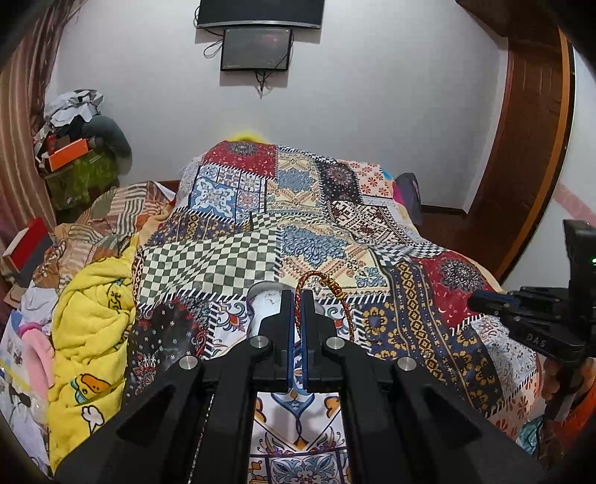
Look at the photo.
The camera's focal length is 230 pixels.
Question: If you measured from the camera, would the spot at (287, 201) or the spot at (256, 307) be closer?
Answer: the spot at (256, 307)

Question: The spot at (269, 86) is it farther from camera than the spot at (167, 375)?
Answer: yes

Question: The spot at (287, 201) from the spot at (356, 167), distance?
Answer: 36.0 cm

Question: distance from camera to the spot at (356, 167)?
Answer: 83.4 cm

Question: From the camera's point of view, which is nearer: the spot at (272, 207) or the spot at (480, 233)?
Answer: the spot at (272, 207)

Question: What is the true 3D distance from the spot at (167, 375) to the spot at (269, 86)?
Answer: 147.6 cm

